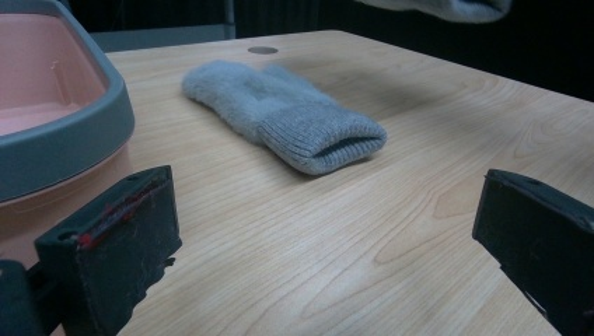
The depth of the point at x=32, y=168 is 75 millimetres.
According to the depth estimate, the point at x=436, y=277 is 155 millimetres from the camera.
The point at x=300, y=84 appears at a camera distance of 311 millimetres.
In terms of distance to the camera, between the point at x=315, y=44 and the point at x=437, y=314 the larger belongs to the point at x=315, y=44.
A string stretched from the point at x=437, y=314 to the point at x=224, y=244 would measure 110 millimetres.
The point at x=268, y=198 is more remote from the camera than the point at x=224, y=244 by 34 millimetres.
